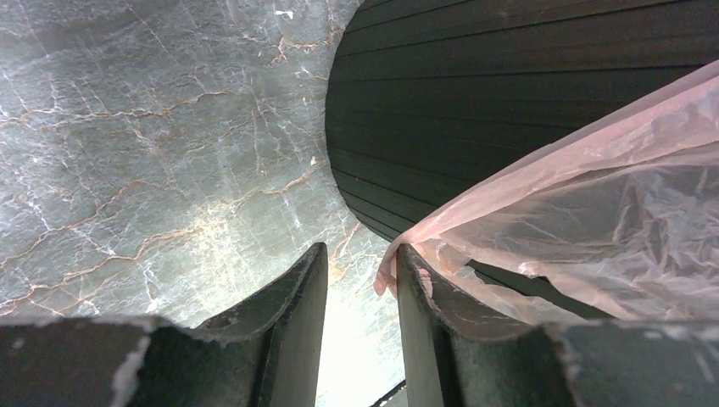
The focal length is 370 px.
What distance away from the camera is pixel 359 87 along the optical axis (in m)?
0.171

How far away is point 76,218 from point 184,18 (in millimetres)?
90

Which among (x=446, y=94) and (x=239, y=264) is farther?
(x=239, y=264)

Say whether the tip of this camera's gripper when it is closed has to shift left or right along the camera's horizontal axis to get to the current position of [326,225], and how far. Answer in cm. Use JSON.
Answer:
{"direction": "left", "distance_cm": 2.2}

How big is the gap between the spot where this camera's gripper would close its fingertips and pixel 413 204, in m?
0.030

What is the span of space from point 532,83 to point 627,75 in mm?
24

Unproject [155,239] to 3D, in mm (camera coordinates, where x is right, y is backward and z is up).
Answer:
(-92, -160, -15)

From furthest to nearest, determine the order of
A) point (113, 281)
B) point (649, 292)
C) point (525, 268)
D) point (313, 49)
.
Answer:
point (313, 49)
point (113, 281)
point (525, 268)
point (649, 292)

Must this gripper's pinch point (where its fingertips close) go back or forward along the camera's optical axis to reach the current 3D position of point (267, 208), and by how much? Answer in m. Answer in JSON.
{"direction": "forward", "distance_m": 0.044}

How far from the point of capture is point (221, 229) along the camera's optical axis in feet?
0.589

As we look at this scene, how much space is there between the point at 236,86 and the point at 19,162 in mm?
84

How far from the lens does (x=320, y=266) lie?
120mm

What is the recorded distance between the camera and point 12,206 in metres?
0.127

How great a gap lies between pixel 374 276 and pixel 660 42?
0.693 ft

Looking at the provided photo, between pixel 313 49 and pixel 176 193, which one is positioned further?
pixel 313 49

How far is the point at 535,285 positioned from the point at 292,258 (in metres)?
0.132

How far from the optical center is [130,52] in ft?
0.454

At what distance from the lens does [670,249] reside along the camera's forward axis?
0.087 meters

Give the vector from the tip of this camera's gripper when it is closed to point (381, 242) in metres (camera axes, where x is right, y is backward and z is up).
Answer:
(0.014, -0.112, -0.008)

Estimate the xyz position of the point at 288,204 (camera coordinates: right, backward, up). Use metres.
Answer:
(-0.042, -0.202, 0.000)

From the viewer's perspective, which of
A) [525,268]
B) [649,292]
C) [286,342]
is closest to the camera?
[286,342]

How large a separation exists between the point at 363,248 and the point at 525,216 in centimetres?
15.0

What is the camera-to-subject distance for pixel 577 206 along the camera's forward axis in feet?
0.326

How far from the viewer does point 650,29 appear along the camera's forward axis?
84 mm

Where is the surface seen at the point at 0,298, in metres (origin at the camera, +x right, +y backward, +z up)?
(-0.131, -0.131, -0.034)

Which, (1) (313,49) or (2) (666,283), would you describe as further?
(1) (313,49)

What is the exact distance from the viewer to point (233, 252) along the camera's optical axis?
18.7 centimetres
